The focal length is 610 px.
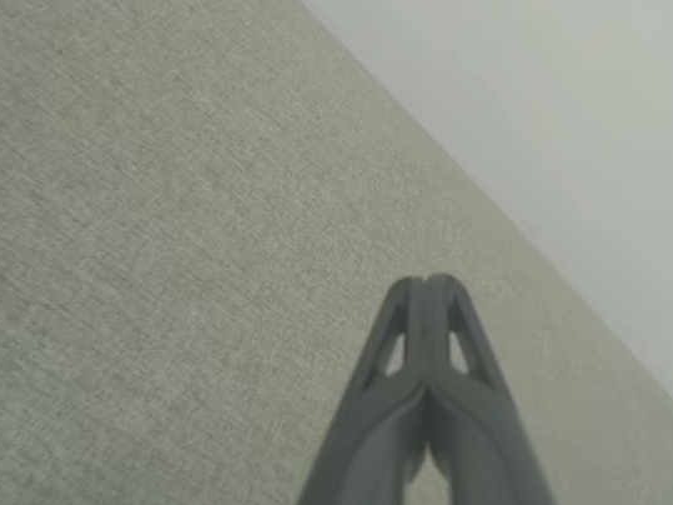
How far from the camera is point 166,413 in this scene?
0.195 metres

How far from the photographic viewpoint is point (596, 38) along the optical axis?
22.25 inches

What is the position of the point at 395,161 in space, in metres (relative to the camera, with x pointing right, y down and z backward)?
(0.035, -0.054, -0.362)

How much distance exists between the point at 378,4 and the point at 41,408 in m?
0.538

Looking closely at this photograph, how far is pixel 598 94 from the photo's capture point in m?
0.595

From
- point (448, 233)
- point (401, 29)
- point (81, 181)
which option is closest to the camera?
point (81, 181)

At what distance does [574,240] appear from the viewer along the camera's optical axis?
700 millimetres

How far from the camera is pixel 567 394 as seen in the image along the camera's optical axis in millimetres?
352

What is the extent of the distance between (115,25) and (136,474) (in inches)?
7.07

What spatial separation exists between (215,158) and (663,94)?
50.7 cm

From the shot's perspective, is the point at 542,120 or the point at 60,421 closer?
the point at 60,421

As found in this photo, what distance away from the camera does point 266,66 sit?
32.7cm

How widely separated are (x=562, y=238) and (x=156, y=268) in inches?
23.09

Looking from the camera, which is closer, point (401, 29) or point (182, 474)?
point (182, 474)

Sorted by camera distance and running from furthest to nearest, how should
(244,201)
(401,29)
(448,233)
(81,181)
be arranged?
1. (401,29)
2. (448,233)
3. (244,201)
4. (81,181)

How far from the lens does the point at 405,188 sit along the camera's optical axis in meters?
0.353

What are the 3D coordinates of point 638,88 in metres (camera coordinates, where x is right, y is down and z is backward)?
(0.306, -0.169, -0.578)

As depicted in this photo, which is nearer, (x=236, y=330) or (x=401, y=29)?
(x=236, y=330)

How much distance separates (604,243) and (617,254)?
0.075 ft

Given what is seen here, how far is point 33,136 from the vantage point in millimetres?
214

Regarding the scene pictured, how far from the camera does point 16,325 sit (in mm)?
182

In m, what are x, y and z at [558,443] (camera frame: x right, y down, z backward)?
(0.120, 0.104, -0.317)

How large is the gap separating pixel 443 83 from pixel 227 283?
0.471m
